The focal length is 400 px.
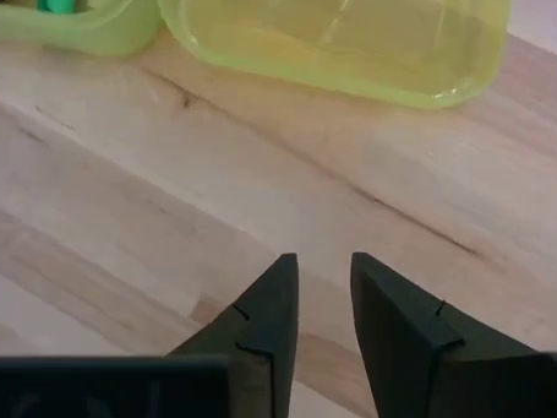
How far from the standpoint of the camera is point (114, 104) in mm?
191

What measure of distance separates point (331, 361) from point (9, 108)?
193 millimetres

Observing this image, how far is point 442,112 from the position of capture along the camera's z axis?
17.2 cm

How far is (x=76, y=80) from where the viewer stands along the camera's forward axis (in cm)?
19.5

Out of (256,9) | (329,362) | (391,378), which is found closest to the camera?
(391,378)

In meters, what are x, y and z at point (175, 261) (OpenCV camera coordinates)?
(-0.045, 0.023, 0.180)

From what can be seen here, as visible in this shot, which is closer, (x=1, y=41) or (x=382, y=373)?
(x=382, y=373)

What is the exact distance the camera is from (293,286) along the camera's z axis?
85mm

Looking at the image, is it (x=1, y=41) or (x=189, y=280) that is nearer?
(x=189, y=280)

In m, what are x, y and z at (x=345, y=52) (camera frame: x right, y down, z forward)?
(0.031, -0.071, 0.180)

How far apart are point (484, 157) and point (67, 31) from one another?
0.613 ft

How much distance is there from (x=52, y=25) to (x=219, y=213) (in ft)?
0.350

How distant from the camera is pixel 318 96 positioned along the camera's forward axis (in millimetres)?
180

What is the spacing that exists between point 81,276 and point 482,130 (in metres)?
0.190

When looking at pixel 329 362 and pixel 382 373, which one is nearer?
pixel 382 373

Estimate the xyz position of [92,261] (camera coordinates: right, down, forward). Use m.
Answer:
(-0.084, 0.024, 0.184)

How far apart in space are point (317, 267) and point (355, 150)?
0.054 m

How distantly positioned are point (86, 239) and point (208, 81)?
9.2 cm

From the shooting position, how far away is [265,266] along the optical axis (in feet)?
0.573

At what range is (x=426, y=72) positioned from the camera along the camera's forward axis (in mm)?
175

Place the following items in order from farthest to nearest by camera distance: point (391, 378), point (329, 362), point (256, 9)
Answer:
1. point (256, 9)
2. point (329, 362)
3. point (391, 378)

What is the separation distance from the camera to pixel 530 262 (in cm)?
16.1

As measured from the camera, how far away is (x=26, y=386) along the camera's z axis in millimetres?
34
